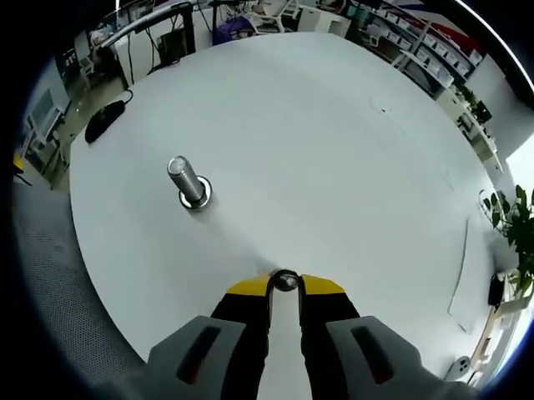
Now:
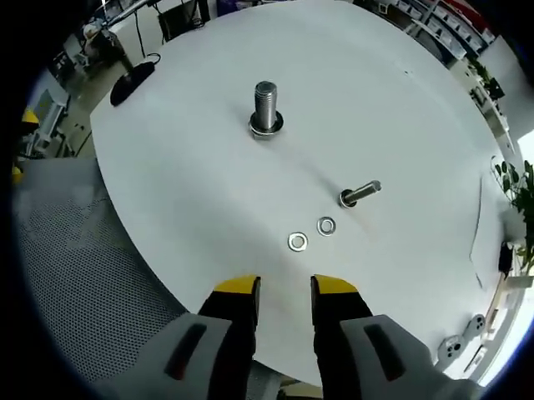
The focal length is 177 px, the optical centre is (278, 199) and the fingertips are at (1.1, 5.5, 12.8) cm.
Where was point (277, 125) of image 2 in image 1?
[204, 198]
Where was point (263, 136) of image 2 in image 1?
[192, 209]
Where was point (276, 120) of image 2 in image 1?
[203, 193]
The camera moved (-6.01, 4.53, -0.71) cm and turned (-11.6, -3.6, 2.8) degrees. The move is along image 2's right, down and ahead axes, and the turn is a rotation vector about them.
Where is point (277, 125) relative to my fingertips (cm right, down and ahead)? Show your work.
Same point in image 1: (204, 198)
Lens distortion: small
Corrected for the turn = (204, 198) rotated by (11.6, 3.6, -2.8) degrees = (215, 165)
Shift in x = 215 - 277 = -62 px
Pixels from centre = 215 - 278 = -63 px
Depth = (focal length * move right - pixels from centre * move ahead) / shift = (177 * (-6.01) - (-63) * (-0.71)) / (-62) = (-1063.77 - 44.73) / (-62) = -1108.5 / (-62) = 17.9 cm
Right of the camera ~ -0.1 cm
Down from the camera ~ -8.0 cm
Offset = (right, down, depth) - fingertips = (-0.1, -8.0, 17.9) - (1.1, 5.5, 12.8) = (-1.2, -13.5, 5.1) cm
If I closed now, would that point be between the fingertips? no
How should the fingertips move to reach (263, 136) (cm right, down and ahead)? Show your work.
Same point in image 1: (192, 209)
Lens distortion: too large to triangulate
Depth ~ 17.4 cm
Right of the camera ~ -1.6 cm
Down from the camera ~ -6.6 cm
Offset = (right, down, depth) - fingertips = (-1.6, -6.6, 17.4) - (1.1, 5.5, 12.8) = (-2.7, -12.1, 4.6) cm
If I closed now, would that point be between the fingertips? no
